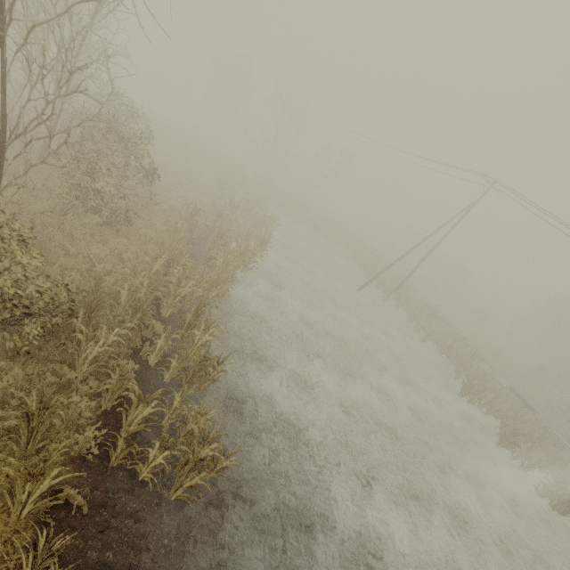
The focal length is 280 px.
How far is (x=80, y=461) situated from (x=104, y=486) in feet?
2.20

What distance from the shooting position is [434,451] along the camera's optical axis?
1273cm

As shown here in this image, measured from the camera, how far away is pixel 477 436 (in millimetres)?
16266

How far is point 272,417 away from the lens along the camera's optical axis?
9.03m

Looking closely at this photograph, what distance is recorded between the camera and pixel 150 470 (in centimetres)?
575

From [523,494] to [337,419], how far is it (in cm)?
1181

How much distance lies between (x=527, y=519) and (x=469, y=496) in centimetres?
393

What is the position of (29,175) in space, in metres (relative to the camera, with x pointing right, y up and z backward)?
(-9.69, 4.18, -10.83)

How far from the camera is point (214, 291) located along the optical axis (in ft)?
33.9

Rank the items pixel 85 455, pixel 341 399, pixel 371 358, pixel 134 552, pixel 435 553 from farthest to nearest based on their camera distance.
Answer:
pixel 371 358 → pixel 341 399 → pixel 435 553 → pixel 85 455 → pixel 134 552

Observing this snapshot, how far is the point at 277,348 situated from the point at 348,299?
11195 millimetres

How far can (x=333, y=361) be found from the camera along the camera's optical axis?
13.8 metres

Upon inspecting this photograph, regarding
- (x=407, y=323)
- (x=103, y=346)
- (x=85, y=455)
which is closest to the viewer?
(x=85, y=455)

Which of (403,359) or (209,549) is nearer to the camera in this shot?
(209,549)

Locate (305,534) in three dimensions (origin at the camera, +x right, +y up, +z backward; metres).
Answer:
(0.50, -6.02, -6.87)

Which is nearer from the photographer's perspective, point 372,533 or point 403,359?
point 372,533

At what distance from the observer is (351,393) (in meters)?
12.6

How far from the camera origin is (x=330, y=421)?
10414 millimetres

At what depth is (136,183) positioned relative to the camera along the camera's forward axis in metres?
12.0

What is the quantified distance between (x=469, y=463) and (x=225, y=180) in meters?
25.7

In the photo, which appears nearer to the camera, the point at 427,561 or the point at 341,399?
the point at 427,561
